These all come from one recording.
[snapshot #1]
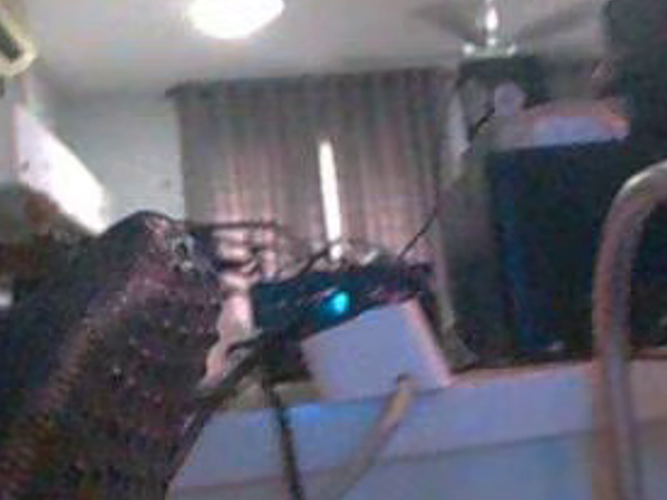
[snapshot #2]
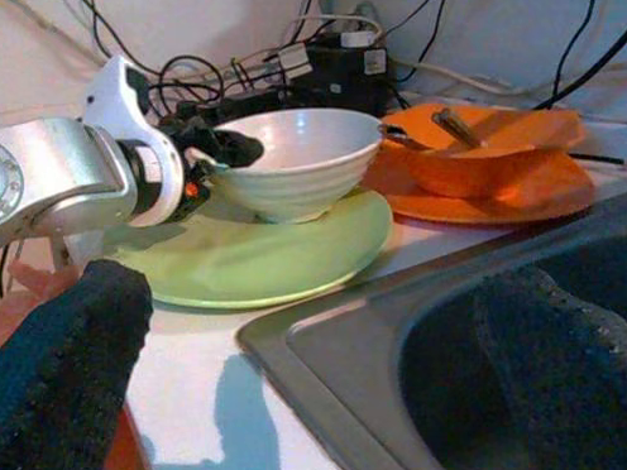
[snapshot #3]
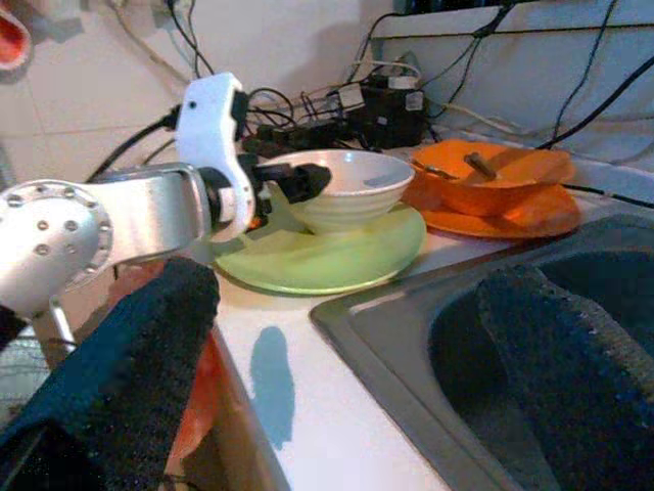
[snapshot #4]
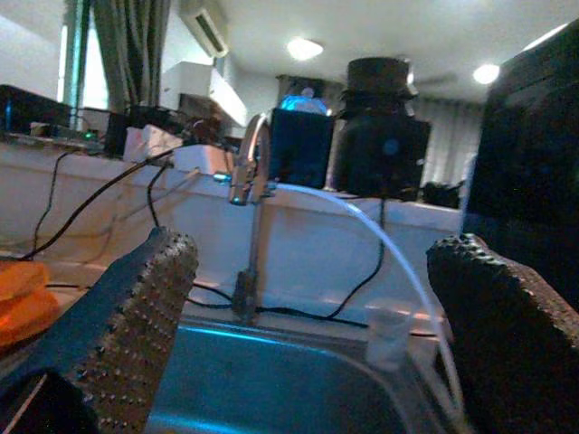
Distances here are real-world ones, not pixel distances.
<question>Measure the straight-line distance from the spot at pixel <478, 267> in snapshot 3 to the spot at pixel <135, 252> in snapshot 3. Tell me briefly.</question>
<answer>About 28.9 cm.</answer>
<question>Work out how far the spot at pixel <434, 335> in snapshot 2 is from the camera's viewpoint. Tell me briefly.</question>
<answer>Close to 31.3 cm.</answer>
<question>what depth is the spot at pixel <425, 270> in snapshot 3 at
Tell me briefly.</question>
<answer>The depth is 37.4 cm.</answer>
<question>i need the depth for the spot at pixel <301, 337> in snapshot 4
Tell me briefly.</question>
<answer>Roughly 57.7 cm.</answer>
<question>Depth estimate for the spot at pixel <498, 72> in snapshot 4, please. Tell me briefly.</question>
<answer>About 48.3 cm from the camera.</answer>
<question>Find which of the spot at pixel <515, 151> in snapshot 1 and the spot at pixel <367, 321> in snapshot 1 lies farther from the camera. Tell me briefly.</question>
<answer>The spot at pixel <515, 151> in snapshot 1, by depth.</answer>
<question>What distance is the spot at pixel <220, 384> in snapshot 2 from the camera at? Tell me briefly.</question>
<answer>About 25.4 cm.</answer>
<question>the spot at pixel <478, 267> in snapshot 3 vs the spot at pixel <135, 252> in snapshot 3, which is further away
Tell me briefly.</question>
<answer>It would be the spot at pixel <478, 267> in snapshot 3.</answer>
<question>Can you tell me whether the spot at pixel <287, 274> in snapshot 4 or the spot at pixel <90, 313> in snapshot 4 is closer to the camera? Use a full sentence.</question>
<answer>The spot at pixel <90, 313> in snapshot 4 is closer to the camera.</answer>
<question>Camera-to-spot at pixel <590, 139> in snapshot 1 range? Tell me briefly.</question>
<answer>It's 67.6 cm away.</answer>
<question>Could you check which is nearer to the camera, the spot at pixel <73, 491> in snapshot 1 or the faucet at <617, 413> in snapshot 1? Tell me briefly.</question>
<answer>The spot at pixel <73, 491> in snapshot 1 is in front.</answer>
